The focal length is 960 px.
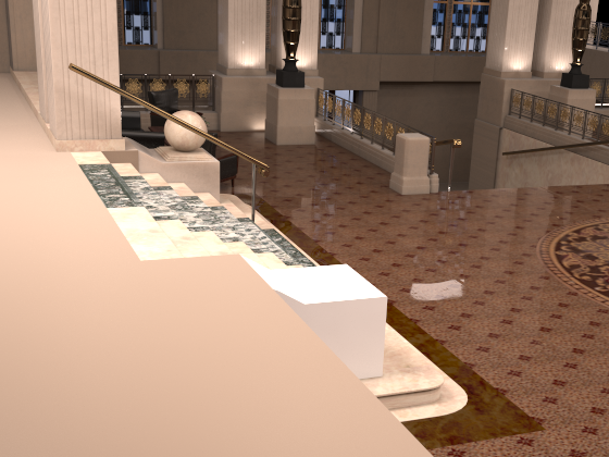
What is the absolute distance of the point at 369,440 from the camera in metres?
4.70

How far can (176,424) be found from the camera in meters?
4.82

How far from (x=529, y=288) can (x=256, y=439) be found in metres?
5.96

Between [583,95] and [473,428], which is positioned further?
[583,95]

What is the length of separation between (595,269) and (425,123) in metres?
17.1

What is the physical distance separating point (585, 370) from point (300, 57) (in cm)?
1156

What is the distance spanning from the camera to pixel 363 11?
84.4ft

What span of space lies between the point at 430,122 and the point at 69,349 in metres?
22.7

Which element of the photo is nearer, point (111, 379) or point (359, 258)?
point (111, 379)

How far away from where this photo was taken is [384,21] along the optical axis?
26.0 meters

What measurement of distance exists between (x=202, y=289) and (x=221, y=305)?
0.33 m

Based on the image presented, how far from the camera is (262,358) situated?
18.5 feet

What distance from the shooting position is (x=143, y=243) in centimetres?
779

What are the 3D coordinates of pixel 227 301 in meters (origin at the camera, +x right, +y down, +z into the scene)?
(-0.52, 0.50, 6.55)

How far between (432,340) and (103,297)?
3.24m

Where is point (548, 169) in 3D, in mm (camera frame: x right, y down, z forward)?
(4706, -1149, 18356)

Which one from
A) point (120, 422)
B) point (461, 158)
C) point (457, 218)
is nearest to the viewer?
point (120, 422)

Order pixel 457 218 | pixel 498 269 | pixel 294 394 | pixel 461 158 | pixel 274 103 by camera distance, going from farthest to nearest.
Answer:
pixel 461 158 → pixel 274 103 → pixel 457 218 → pixel 498 269 → pixel 294 394

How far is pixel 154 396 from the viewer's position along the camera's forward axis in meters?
5.12

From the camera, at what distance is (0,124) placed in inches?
486

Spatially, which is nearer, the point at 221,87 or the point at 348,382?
the point at 348,382

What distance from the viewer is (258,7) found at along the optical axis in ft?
58.7

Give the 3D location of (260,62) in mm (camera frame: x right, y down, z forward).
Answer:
(-785, -3023, 18171)
